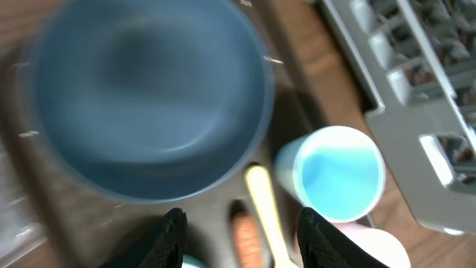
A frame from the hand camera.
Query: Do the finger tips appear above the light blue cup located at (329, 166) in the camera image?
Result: No.
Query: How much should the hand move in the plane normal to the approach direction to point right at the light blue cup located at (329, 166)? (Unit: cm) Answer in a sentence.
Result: It's 10 cm to the right and 7 cm down.
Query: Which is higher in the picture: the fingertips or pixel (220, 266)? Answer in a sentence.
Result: The fingertips are higher in the picture.
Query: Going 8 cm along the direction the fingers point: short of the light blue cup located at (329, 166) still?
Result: yes
